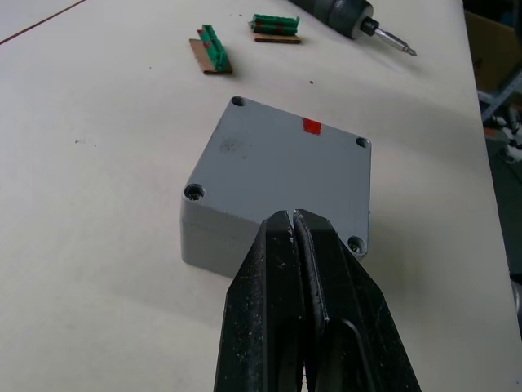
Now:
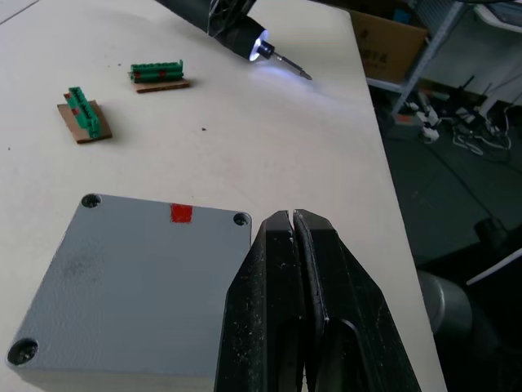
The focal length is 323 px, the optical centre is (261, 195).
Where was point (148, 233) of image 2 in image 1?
[285, 135]
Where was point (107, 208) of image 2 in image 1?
[251, 110]
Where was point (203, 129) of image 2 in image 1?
[311, 82]
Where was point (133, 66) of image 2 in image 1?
[255, 15]
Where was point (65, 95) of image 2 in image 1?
[198, 31]
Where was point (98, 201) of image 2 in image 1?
[242, 104]
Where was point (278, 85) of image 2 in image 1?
[383, 56]
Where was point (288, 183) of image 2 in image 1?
[385, 143]
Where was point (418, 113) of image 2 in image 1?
[504, 129]
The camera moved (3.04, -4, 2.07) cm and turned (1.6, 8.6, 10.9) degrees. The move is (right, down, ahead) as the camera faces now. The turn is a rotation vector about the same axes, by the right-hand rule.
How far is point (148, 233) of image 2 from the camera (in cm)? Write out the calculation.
Match in image 1: (285, 135)
Lens distortion: small
Without the rotation = (285, 135) rotated by (-1.6, -8.6, -10.9) degrees = (226, 145)
Parallax in y = 145 - 233 = -88 px
Pixels from centre = 145 - 195 = -50 px
Depth = (focal length · move down - pixels from centre · move ahead) / parallax = (323 · (-4) - (-50) · 2.07) / (-88) = (-1292 - (-103.5)) / (-88) = -1188.5 / (-88) = 13.5 cm
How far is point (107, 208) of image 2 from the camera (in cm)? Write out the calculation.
Match in image 1: (251, 110)
Lens distortion: small
Without the rotation = (251, 110) rotated by (-1.6, -8.6, -10.9) degrees = (187, 126)
Parallax in y = 126 - 208 = -82 px
Pixels from centre = 126 - 195 = -69 px
Depth = (focal length · move down - pixels from centre · move ahead) / parallax = (323 · (-4) - (-69) · 2.07) / (-82) = (-1292 - (-142.83)) / (-82) = -1149.17 / (-82) = 14.0 cm
